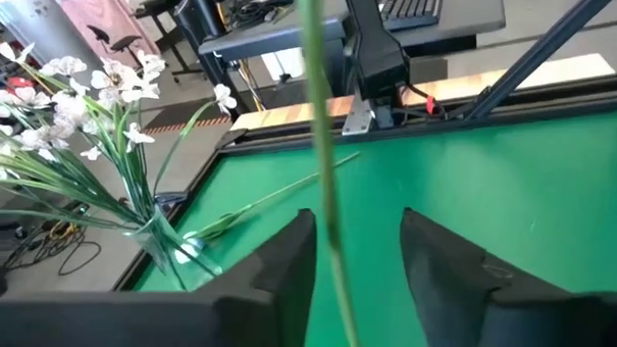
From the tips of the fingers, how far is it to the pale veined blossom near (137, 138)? About 10.7 inches.
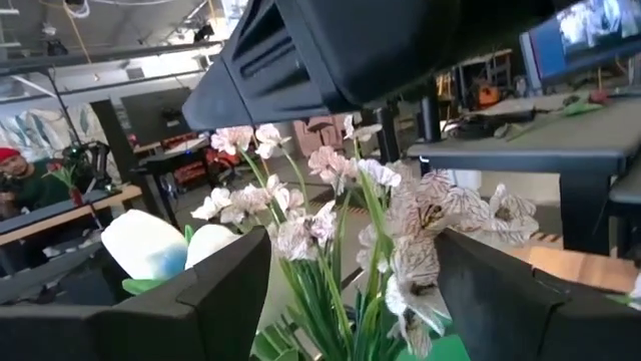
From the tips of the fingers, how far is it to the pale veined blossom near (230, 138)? About 7.3 inches.
